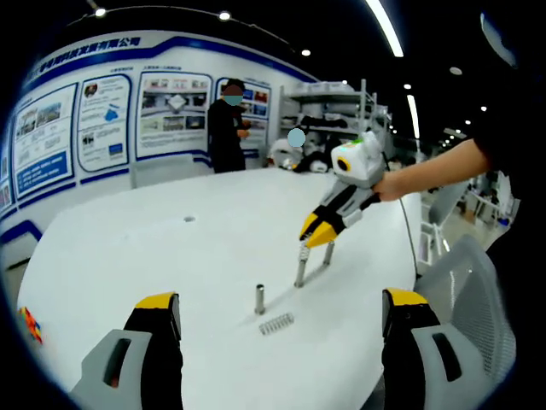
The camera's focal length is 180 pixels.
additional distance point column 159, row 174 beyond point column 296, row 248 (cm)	47.5
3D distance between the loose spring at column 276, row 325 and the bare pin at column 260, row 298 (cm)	5.0
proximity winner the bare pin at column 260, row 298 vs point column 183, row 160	bare pin at column 260, row 298
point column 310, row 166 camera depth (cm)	142.2
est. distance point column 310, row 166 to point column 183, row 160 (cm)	95.7
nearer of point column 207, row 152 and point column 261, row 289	point column 261, row 289
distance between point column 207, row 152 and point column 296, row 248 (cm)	217.6
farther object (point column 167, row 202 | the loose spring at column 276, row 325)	point column 167, row 202
